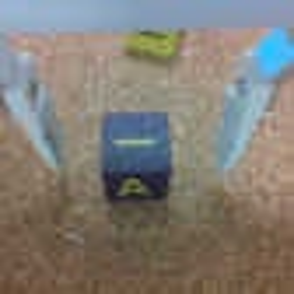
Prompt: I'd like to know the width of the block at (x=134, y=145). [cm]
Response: 3.3

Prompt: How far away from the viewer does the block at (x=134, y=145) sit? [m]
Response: 0.184

